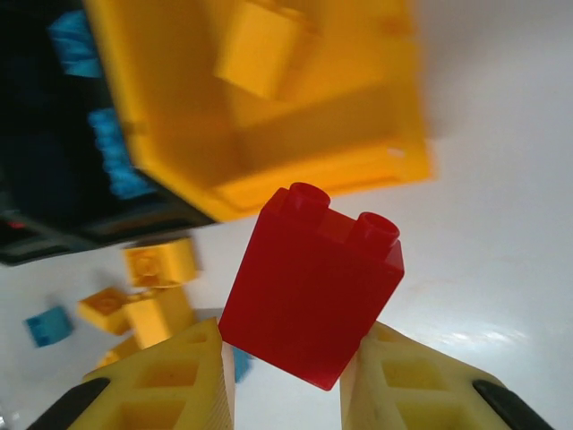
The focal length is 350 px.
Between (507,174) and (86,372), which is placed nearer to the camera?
(507,174)

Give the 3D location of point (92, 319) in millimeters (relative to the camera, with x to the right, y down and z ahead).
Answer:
(-156, 85, 283)

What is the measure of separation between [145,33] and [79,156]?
0.12 m

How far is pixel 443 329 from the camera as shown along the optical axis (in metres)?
0.20

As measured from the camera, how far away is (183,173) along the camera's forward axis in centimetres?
17.1

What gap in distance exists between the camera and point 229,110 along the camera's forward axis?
212mm

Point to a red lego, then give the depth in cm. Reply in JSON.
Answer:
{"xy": [313, 283], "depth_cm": 7.8}

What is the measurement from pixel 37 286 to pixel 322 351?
386 millimetres

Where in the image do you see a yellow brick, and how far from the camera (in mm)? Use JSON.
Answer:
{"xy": [260, 50], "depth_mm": 173}

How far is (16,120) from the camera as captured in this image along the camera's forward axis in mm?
218

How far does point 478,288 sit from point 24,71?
307mm

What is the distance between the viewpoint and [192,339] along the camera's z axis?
80 millimetres

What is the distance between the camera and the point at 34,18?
0.766 ft

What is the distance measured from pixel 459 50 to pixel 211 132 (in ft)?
0.43

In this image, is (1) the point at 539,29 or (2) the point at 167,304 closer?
(1) the point at 539,29

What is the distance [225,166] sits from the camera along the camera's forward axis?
0.20 m

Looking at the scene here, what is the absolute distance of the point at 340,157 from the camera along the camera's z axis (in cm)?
15.9

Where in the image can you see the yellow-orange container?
(260, 98)

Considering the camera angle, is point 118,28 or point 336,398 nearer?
point 118,28

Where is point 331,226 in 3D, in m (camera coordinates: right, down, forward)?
(0.010, 0.002, 0.078)
